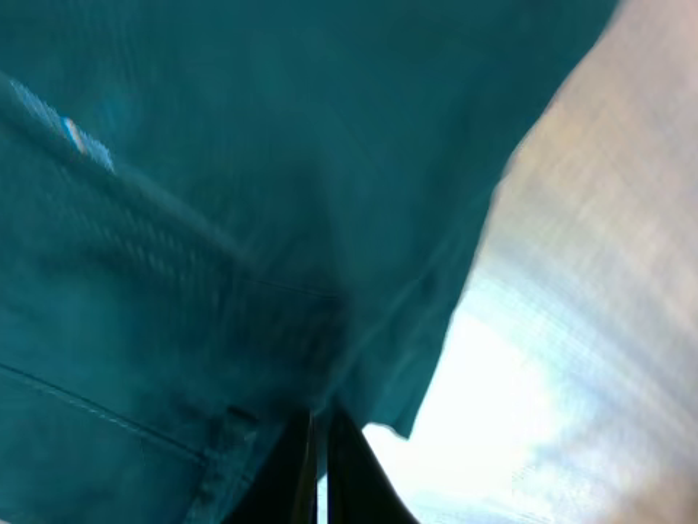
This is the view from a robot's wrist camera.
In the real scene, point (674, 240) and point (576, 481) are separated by 20.4 centimeters, point to point.
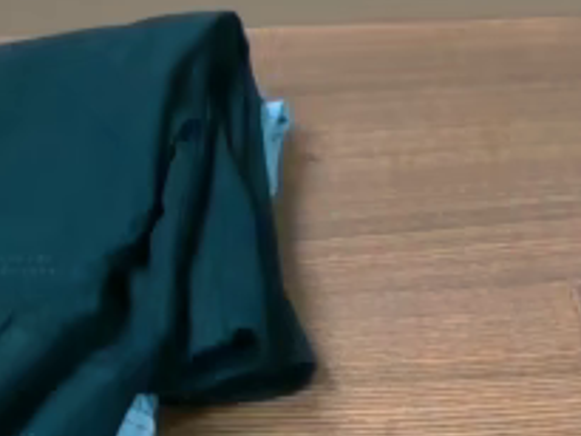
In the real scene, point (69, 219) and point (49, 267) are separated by 3.1 centimeters, point to point.
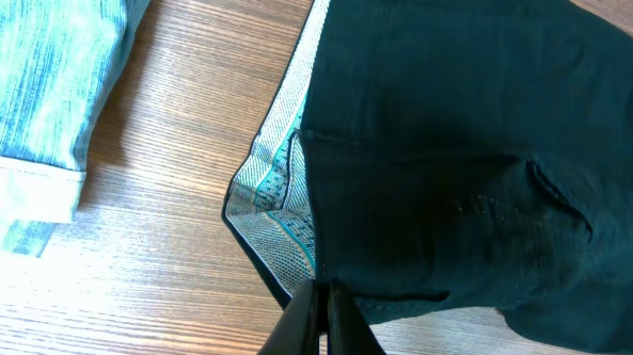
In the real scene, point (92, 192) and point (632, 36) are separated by 47.9 centimeters, point to point.
